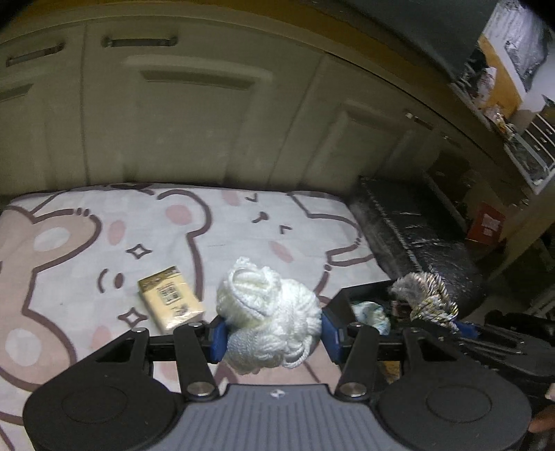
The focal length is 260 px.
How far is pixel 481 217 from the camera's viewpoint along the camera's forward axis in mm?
510

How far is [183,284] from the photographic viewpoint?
0.292m

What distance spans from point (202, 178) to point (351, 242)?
1.022ft

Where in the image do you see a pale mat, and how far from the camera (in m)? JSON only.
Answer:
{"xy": [69, 250], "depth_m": 0.280}

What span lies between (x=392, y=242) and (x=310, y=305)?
1.274 feet

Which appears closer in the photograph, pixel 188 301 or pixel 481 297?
pixel 188 301

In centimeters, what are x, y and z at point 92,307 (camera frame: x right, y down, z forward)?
(-22.3, 6.5, 25.2)

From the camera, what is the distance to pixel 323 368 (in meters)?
0.305

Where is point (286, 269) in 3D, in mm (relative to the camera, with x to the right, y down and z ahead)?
(15, 25, 396)

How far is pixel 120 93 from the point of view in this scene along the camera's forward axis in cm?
26.3

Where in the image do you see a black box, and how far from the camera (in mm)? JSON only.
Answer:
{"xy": [341, 296], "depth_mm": 313}

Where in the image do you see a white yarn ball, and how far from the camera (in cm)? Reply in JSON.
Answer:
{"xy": [266, 322], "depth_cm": 12.1}

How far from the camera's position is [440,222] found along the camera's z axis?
1.721 ft

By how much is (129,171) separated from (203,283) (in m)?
0.243

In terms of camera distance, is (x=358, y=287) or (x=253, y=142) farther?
(x=253, y=142)

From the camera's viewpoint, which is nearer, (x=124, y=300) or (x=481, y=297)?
(x=124, y=300)

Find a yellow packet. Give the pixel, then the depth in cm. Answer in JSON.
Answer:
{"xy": [169, 302], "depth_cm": 27.1}

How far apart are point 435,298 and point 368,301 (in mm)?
166

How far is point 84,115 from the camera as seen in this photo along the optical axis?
0.864 feet

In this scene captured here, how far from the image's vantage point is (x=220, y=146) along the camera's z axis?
40.4cm

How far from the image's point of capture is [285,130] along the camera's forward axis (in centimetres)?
41.4
